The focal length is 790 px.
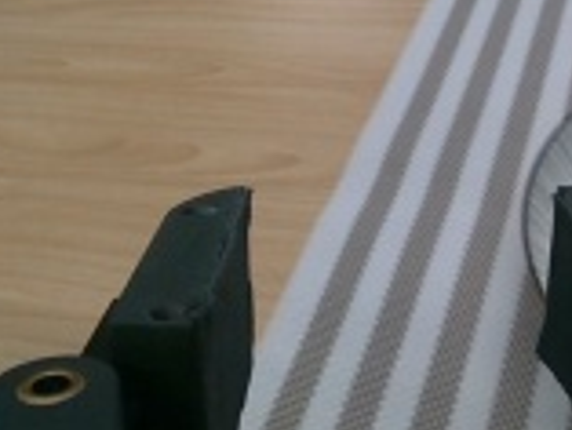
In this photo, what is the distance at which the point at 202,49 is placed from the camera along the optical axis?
429mm

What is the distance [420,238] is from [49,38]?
0.284 m

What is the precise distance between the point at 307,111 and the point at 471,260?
4.81 inches

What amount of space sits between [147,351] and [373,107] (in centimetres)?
29.7

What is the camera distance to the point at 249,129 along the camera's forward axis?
368 millimetres

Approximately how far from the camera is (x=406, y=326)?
0.269m

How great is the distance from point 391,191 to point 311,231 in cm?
3.7

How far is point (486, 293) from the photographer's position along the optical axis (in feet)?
0.889

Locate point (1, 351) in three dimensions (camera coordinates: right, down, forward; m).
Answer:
(-0.106, 0.051, 0.305)

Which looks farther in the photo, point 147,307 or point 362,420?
point 362,420

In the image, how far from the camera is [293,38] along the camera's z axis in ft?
1.369

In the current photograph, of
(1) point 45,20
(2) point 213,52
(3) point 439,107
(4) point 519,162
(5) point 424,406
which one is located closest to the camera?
(5) point 424,406

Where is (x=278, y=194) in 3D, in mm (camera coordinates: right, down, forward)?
(-2, -8, 331)

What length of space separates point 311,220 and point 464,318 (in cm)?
7.8

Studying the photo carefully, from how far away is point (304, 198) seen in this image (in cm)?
32.6

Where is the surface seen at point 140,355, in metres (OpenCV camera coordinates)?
(-0.013, 0.013, 0.074)

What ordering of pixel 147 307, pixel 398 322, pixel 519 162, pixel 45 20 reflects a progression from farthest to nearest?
1. pixel 45 20
2. pixel 519 162
3. pixel 398 322
4. pixel 147 307

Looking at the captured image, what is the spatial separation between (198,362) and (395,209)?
24.1cm

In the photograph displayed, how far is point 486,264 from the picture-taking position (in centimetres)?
28.0

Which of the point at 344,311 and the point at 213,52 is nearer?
the point at 344,311

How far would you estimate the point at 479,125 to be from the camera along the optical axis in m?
0.333

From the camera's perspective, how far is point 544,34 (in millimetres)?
370

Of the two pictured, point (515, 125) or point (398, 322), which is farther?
point (515, 125)
